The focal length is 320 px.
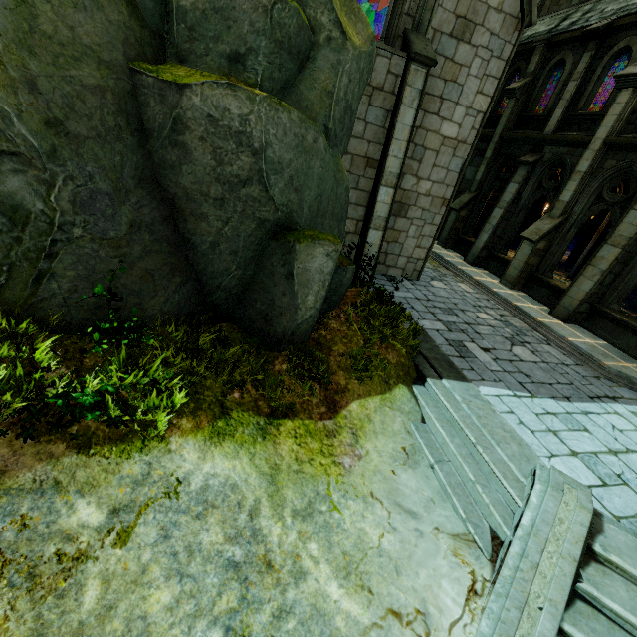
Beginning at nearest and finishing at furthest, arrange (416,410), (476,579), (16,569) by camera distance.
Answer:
(16,569) → (476,579) → (416,410)

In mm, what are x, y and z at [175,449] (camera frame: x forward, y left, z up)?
(4016, 1801, -1650)

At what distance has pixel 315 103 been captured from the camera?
568cm

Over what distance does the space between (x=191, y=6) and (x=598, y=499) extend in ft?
30.6

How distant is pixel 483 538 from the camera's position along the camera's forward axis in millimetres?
4238

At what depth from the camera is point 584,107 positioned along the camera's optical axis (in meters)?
11.6

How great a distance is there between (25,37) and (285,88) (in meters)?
3.41

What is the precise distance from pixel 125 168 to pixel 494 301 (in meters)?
11.9

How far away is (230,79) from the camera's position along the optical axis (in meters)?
4.84

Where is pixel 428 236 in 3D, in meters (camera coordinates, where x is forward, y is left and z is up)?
(11.20, -3.87, 2.89)

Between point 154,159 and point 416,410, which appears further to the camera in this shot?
point 416,410

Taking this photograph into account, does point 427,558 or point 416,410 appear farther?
point 416,410

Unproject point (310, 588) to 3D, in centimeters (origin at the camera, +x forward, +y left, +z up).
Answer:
(352, 9, -299)

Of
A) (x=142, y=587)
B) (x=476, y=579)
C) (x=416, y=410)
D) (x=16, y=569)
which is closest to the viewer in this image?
(x=16, y=569)

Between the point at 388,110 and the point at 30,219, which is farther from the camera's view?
the point at 388,110

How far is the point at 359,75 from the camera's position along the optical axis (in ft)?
20.3

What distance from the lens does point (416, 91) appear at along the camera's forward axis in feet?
26.6

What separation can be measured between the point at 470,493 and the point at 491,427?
1.24 m

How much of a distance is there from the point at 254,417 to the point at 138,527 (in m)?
1.95

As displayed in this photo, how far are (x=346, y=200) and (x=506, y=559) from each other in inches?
265

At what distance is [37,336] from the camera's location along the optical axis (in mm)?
3748

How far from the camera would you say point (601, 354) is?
29.2ft

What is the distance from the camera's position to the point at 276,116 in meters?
4.72
